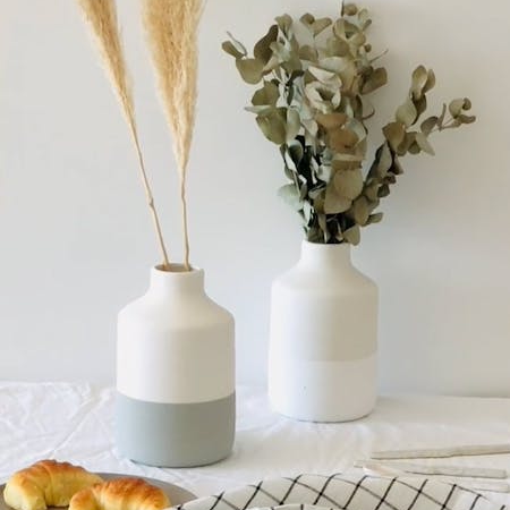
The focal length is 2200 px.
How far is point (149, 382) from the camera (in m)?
2.023
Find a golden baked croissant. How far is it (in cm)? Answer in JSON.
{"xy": [113, 504], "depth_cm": 180.8}
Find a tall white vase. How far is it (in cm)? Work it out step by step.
Location: (175, 373)
Edges: (175, 266), (177, 466)
Span in the image = sqrt((177 - 175)^2 + (466 - 266)^2) = 200 px
Physical span: about 18.3 cm
Depth = focal length * physical span / span in the image = 2200 * 18.3 / 200 = 201.3 cm
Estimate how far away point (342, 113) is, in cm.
217.4
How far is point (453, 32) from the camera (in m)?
2.293
